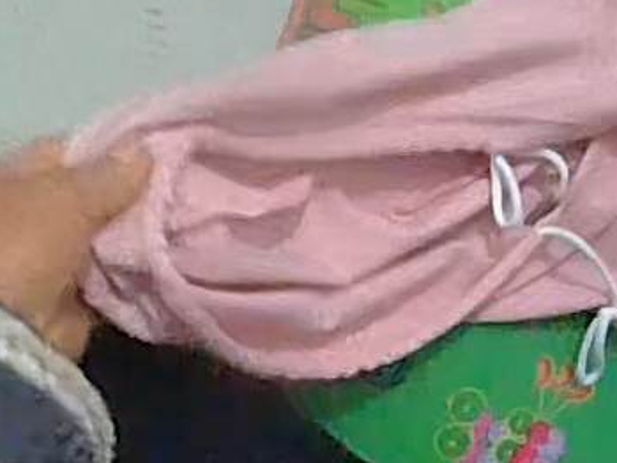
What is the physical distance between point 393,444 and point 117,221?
0.179m

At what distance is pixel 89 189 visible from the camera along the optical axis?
0.396m

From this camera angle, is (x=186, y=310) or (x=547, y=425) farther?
(x=547, y=425)

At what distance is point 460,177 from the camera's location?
0.501m

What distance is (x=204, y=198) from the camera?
41.0cm

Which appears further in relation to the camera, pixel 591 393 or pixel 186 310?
pixel 591 393

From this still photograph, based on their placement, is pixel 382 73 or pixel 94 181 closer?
pixel 94 181

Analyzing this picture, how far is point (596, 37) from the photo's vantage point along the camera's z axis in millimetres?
499

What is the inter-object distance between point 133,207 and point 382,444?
0.568 ft

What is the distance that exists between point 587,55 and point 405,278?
0.141 metres

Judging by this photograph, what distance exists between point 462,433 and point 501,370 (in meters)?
0.037

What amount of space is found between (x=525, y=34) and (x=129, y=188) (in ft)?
0.676

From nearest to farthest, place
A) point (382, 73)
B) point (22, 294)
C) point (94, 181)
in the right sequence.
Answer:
point (22, 294) < point (94, 181) < point (382, 73)

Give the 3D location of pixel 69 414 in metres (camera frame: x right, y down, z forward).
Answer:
(-0.069, 0.055, 0.325)

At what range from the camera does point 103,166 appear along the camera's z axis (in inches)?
15.75

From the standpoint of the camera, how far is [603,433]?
502 mm

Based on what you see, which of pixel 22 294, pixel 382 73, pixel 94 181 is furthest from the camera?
pixel 382 73

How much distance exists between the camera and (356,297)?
47.7 centimetres

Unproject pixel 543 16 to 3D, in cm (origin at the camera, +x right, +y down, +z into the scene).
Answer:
(11.2, -10.3, 49.6)

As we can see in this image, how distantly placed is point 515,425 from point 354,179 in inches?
5.70

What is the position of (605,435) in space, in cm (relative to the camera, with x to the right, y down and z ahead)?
(14.8, 10.3, 50.2)

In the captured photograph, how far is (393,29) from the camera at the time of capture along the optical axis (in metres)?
0.475

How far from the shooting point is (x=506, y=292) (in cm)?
49.2
